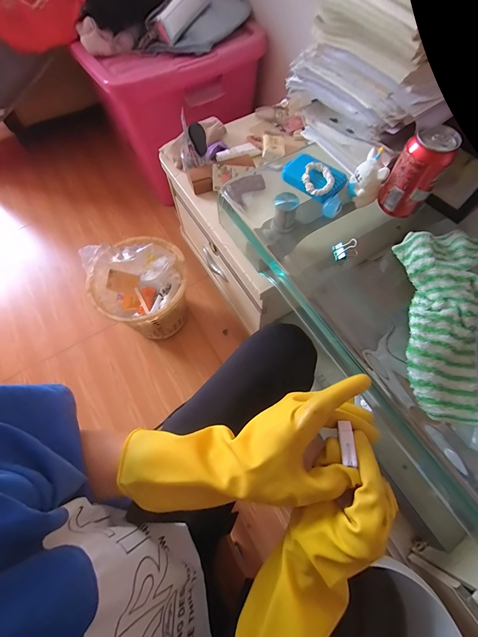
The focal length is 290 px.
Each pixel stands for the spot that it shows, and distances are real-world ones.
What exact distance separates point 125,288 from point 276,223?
48.1cm

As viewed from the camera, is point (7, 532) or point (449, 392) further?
point (449, 392)

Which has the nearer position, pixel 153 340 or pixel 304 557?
pixel 304 557

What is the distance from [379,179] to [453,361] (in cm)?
27.7

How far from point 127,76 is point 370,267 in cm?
82.5

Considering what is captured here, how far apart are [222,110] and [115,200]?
58.5 cm

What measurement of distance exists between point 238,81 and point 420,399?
99.4 centimetres

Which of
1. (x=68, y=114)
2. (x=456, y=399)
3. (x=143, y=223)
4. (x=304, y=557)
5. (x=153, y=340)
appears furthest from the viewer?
(x=68, y=114)

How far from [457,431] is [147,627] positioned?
0.57 m

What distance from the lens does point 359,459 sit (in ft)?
0.82

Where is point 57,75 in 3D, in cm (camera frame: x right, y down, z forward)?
(-62.8, -84.0, 98.6)

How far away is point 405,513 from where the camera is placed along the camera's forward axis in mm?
621

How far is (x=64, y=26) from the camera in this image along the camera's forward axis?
2.806ft

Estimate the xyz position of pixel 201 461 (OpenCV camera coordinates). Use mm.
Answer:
(-37, 141, 282)

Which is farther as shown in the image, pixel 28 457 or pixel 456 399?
pixel 456 399

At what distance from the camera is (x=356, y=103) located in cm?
40.3

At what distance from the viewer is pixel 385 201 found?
1.472 feet

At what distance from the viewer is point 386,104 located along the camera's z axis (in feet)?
1.23

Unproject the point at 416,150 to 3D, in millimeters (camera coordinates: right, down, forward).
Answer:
(237, -224, 380)

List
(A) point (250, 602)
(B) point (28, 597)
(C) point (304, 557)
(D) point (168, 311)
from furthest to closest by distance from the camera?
(D) point (168, 311)
(A) point (250, 602)
(C) point (304, 557)
(B) point (28, 597)

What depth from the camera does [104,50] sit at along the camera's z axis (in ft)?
2.74

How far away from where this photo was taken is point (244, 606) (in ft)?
0.93

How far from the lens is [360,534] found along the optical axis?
223mm
